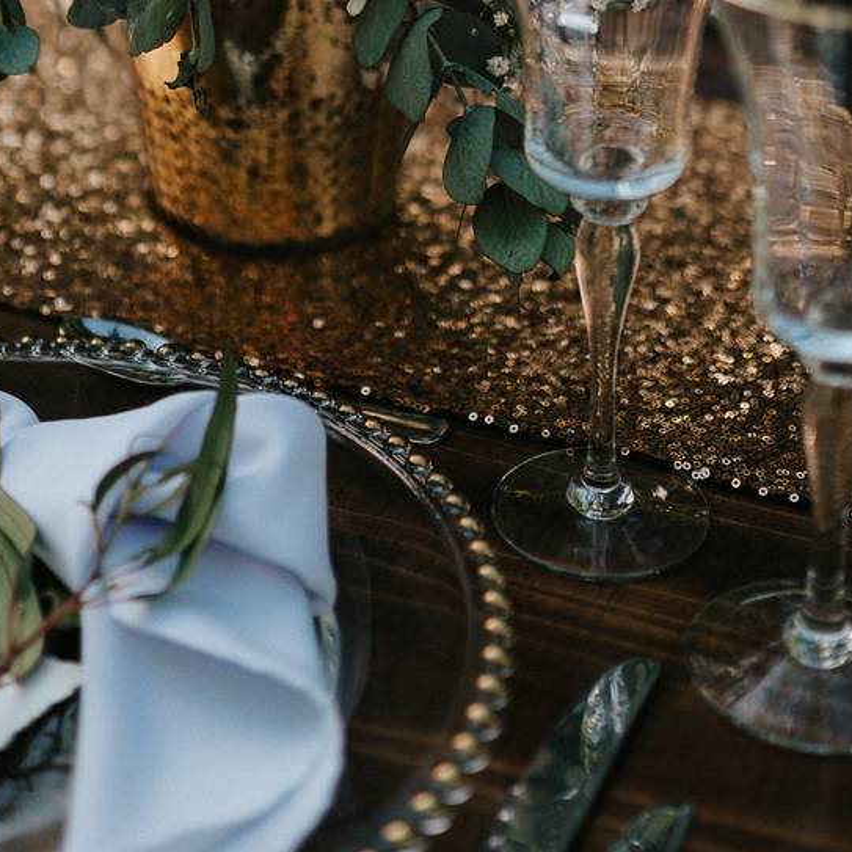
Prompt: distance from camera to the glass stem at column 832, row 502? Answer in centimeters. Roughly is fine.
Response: 67 cm

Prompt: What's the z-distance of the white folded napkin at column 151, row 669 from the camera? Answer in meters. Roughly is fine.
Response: 0.64 m

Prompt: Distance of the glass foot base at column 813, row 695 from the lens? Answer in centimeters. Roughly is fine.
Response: 68 cm

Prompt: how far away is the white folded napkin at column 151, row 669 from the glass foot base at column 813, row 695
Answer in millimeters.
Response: 187 mm

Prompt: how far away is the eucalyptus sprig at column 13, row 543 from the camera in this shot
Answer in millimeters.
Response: 685 mm

